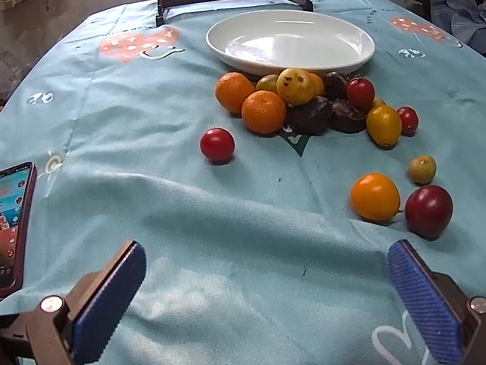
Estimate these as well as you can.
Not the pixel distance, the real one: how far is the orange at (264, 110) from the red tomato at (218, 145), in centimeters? I'd say 5.8 centimeters.
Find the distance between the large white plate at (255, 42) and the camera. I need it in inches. It's 18.3 inches away.
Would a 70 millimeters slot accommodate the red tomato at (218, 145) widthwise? Yes
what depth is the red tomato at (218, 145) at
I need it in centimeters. The depth is 26.1 centimeters.
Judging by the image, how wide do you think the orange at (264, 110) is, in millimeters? It measures about 44 millimeters.
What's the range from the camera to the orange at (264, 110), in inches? Roughly 11.2 inches from the viewpoint.
